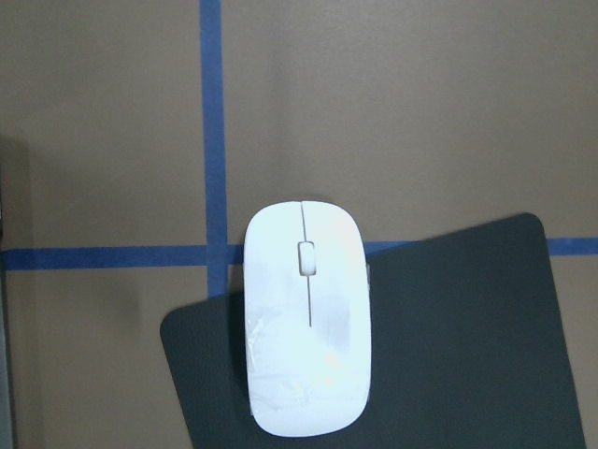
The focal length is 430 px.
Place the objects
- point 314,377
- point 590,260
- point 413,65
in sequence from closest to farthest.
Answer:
point 314,377 → point 413,65 → point 590,260

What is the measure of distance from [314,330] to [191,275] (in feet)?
0.215

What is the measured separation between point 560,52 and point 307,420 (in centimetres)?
22.9

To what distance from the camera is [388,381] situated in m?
0.226

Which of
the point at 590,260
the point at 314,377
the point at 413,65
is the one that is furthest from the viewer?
the point at 590,260

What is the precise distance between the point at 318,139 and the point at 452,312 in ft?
0.377

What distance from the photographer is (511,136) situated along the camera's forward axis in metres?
0.230

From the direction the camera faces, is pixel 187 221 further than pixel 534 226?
No

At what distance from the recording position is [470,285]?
0.230m

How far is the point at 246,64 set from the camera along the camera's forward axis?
0.207 metres

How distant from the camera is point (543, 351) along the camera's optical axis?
0.239 meters

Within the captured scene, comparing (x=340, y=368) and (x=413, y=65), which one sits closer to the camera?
(x=340, y=368)

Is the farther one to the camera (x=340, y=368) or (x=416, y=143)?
(x=416, y=143)

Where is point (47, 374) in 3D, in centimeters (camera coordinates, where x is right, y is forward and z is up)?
(-11.7, 20.1, -6.9)

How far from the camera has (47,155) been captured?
19.6 cm

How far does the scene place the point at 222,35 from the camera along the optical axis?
205mm

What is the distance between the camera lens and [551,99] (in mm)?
233

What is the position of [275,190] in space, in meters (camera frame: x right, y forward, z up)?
(-0.012, 0.213, 0.018)

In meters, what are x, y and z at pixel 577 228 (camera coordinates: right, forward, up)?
(0.154, 0.239, -0.001)

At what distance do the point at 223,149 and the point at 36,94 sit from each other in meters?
0.086

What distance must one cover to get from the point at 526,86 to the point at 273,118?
0.448 ft

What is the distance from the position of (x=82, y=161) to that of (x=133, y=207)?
30 mm

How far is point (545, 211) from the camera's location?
236 mm
